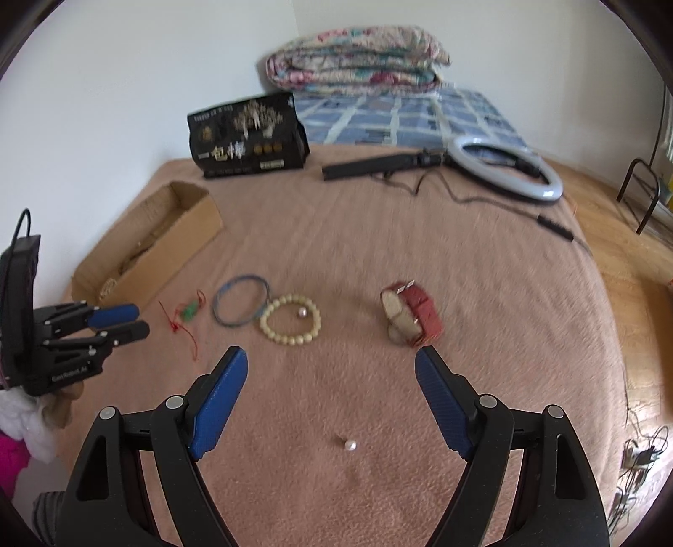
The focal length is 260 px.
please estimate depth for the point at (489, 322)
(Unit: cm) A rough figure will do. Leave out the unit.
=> 22
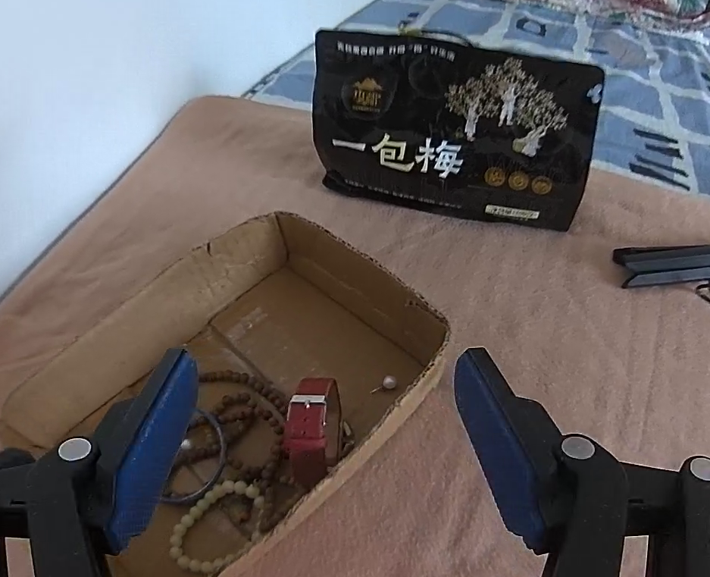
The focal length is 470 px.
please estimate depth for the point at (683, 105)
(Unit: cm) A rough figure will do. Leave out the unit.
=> 54
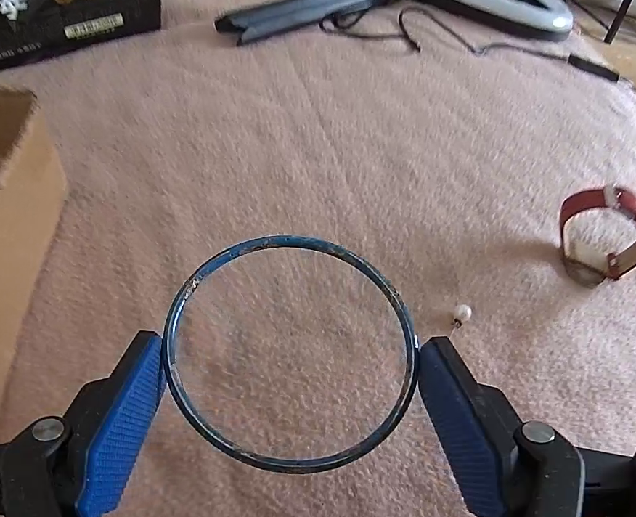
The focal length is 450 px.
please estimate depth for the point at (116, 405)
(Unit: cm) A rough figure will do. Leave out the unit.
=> 8
